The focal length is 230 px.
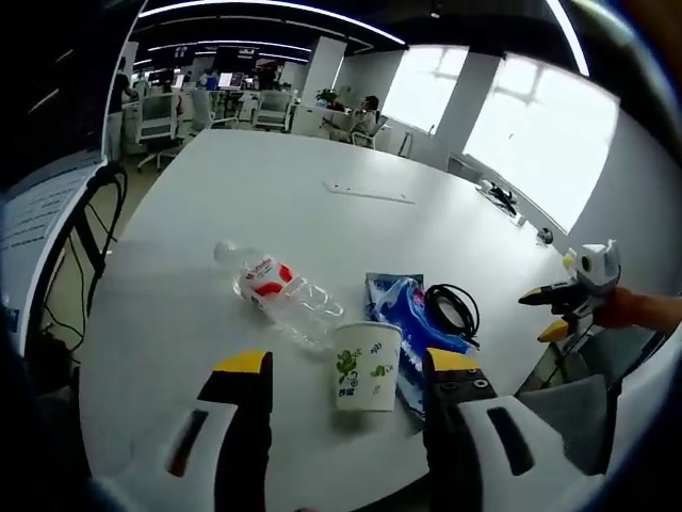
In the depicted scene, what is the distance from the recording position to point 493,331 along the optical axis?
0.33 metres

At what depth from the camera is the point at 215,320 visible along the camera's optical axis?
0.705ft

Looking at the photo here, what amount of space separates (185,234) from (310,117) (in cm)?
304.4

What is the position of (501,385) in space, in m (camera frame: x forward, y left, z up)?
(0.243, -0.239, -0.204)

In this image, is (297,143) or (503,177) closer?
(297,143)

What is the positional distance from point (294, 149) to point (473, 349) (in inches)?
31.62

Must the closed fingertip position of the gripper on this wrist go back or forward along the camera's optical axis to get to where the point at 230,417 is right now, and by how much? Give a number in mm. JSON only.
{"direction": "back", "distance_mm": 72}

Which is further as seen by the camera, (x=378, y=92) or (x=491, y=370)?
(x=378, y=92)

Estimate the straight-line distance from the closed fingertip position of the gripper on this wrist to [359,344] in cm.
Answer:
7.0

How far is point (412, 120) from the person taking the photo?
3.23 m

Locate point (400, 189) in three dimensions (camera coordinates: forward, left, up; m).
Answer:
(0.729, -0.178, 0.221)

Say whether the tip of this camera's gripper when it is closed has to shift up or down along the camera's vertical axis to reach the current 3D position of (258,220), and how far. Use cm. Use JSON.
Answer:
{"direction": "up", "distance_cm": 11.1}

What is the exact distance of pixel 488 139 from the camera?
7.046ft

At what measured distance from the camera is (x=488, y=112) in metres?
2.04

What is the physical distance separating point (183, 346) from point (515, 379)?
47.8 centimetres

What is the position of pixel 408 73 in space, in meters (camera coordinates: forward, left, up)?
(3.083, -1.143, 3.395)

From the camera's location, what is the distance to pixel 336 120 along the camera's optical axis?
112.46 inches

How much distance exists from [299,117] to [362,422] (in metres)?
3.26

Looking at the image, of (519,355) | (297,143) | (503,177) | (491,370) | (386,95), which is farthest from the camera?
(386,95)

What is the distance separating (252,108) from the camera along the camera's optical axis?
2.44 metres

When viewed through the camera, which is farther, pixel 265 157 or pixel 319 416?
pixel 265 157

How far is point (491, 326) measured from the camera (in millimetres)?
341

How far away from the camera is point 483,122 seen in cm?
214.7

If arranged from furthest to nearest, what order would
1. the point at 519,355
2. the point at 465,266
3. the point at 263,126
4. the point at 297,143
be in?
1. the point at 263,126
2. the point at 297,143
3. the point at 465,266
4. the point at 519,355

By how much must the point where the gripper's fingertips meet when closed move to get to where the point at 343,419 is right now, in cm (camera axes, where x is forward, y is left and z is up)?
(5.3, 0.1, -11.2)

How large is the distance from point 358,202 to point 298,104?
2855mm

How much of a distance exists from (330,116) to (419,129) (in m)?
1.42
